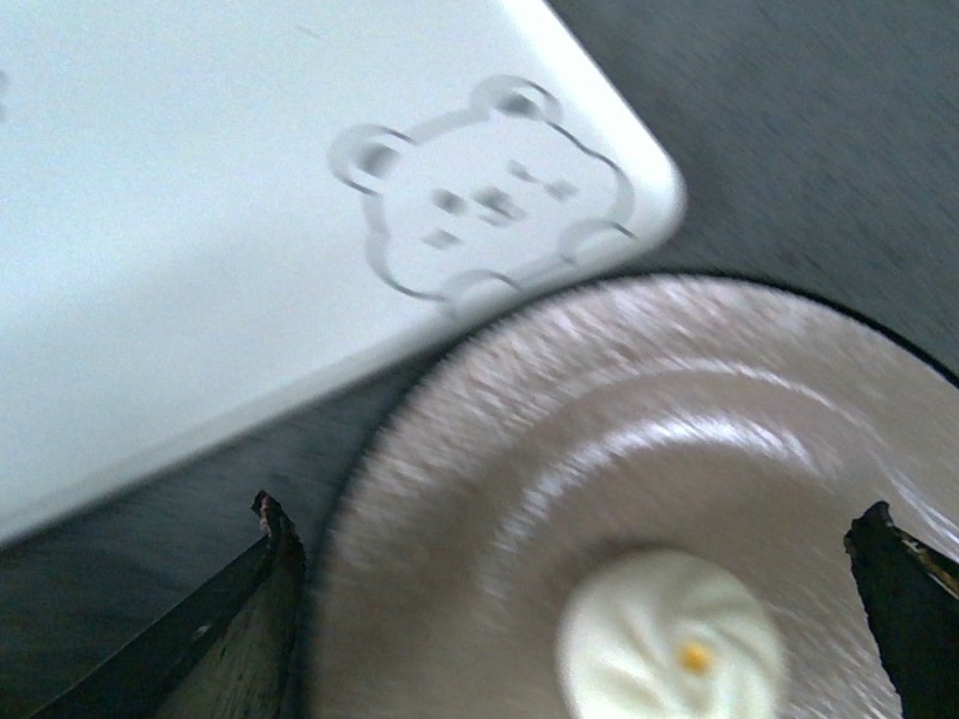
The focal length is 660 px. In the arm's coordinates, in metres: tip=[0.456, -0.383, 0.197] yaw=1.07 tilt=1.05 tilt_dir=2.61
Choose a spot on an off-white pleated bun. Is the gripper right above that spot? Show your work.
Off-white pleated bun: at (673, 666)
Spot straight below the gripper: (510, 652)
Error right in the image ≈ 0.044 m
Error up in the image ≈ -0.003 m
Image right, in the arm's axes = (cos(yaw), sin(yaw)) = (cos(1.07), sin(1.07)) = (0.480, 0.877)
Image up, in the arm's axes = (-sin(yaw), cos(yaw)) = (-0.877, 0.480)
Move = error right × image right + error up × image up = 0.044 × (0.480, 0.877) + (-0.003) × (-0.877, 0.480) = (0.024, 0.037) m
New position = tip + move = (0.456, -0.383) + (0.024, 0.037) = (0.480, -0.346) m
Length of the move = √(0.024² + 0.037²) = 0.044 m
Lined up (within 0.02 m)? 0.044 ≥ 0.02, so no
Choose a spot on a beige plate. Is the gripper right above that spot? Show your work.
Beige plate: at (510, 477)
Spot straight below the gripper: (510, 652)
Error right in the image ≈ -0.002 m
Error up in the image ≈ 0.047 m
Image right, in the arm's axes = (cos(yaw), sin(yaw)) = (cos(1.07), sin(1.07)) = (0.480, 0.877)
Image up, in the arm's axes = (-sin(yaw), cos(yaw)) = (-0.877, 0.480)
Move = error right × image right + error up × image up = -0.002 × (0.480, 0.877) + 0.047 × (-0.877, 0.480) = (-0.042, 0.021) m
New position = tip + move = (0.456, -0.383) + (-0.042, 0.021) = (0.414, -0.362) m
Length of the move = √((-0.042)² + 0.021²) = 0.047 m
Lined up (within 0.02 m)? 0.047 ≥ 0.02, so no
